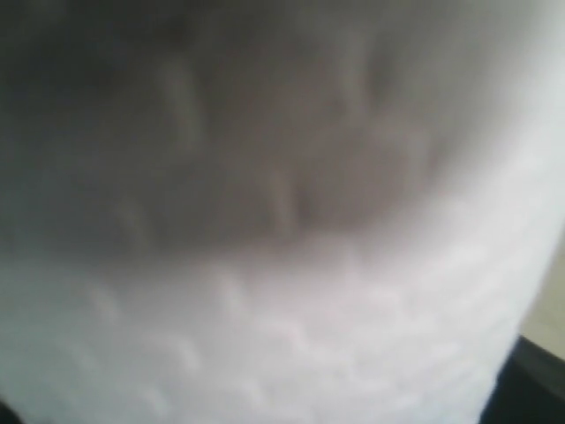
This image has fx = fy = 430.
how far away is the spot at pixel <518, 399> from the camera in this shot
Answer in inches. 3.5 inches
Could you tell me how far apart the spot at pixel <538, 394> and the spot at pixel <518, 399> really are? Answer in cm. 0.8 centimeters
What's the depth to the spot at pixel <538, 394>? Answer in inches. 3.3 inches
